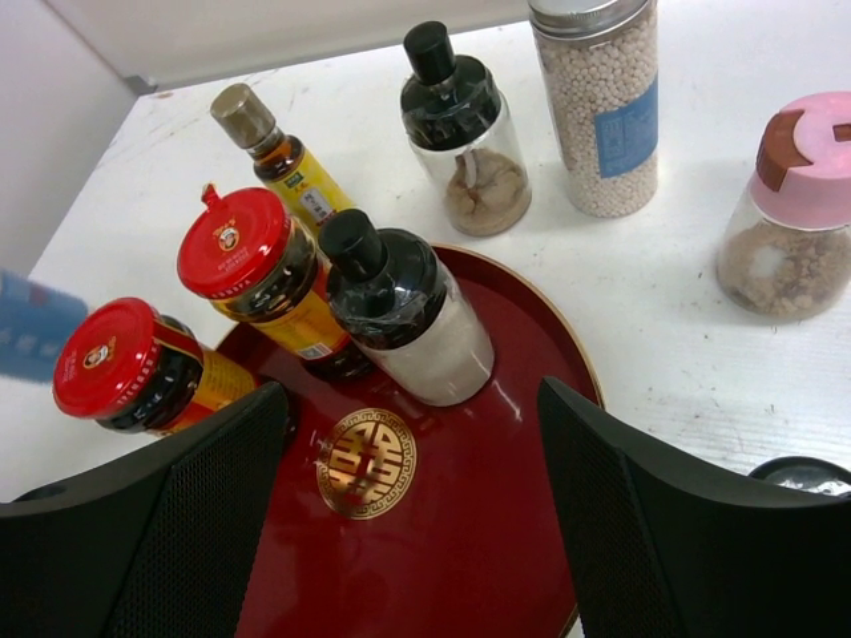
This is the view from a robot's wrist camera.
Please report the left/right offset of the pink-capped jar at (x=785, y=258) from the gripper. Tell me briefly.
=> Estimate: 17.5cm right.
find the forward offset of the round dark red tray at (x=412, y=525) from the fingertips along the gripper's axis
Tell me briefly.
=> 2.4cm along the approach axis.
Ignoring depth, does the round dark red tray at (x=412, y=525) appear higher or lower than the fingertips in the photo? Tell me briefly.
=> In the photo, the round dark red tray at (x=412, y=525) appears lower than the fingertips.
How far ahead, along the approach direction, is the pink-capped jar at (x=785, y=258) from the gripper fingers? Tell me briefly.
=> Looks like 9.9cm.
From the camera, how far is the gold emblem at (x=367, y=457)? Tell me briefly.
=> About 33.1cm from the camera.
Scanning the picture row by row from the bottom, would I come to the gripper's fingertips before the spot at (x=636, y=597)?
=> No.
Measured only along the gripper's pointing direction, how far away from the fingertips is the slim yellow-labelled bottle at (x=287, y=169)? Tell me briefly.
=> 21.0cm in the pointing direction.
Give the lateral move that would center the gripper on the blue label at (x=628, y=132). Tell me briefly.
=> About 11.6cm right, I think.
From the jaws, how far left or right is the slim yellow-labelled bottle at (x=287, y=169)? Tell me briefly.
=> About 8.3cm left.
